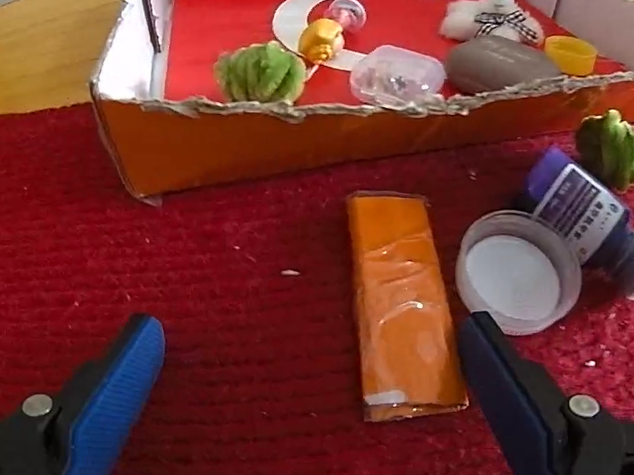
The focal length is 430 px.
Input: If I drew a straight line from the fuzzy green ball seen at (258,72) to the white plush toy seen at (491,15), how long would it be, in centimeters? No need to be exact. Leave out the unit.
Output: 15
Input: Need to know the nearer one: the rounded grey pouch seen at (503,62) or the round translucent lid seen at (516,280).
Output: round translucent lid
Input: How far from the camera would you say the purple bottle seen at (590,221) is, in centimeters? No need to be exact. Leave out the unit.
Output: 11
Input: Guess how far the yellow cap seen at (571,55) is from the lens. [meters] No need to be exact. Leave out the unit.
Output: 0.19
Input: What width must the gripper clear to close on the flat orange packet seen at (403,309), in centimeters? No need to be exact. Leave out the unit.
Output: 3
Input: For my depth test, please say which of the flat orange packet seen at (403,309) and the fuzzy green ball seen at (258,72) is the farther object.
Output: fuzzy green ball
